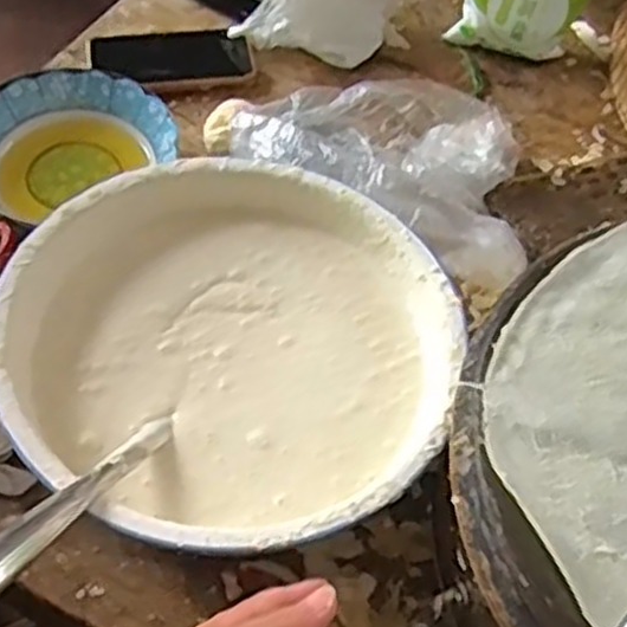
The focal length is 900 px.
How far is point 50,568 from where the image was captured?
55.7 cm

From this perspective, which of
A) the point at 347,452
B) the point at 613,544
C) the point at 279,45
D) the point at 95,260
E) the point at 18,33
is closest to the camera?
the point at 613,544

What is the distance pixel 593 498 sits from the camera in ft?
1.503

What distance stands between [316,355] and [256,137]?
0.668 feet

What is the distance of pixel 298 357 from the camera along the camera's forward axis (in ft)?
1.959

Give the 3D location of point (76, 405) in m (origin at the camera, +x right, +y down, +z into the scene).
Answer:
(-0.146, 0.057, 0.555)

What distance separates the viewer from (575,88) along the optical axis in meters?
0.879

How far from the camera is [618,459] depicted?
0.471m

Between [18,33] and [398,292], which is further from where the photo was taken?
[18,33]

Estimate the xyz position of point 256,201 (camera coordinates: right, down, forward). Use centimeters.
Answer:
(-4.1, -8.0, 64.7)

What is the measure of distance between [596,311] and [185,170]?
292mm

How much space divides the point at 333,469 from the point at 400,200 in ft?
0.770

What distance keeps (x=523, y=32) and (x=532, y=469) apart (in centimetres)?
53.8

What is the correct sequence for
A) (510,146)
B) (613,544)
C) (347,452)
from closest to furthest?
1. (613,544)
2. (347,452)
3. (510,146)

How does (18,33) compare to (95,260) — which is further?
(18,33)

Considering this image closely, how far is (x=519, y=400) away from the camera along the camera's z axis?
0.493m

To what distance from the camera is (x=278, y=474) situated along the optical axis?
21.41 inches

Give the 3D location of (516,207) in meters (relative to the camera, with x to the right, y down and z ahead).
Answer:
(0.166, -0.086, 0.745)

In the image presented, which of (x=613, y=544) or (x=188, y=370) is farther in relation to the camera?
(x=188, y=370)

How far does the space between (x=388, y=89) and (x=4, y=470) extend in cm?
43.7

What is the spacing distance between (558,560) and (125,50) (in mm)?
620

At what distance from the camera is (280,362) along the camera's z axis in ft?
1.948

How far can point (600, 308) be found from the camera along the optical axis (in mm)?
534
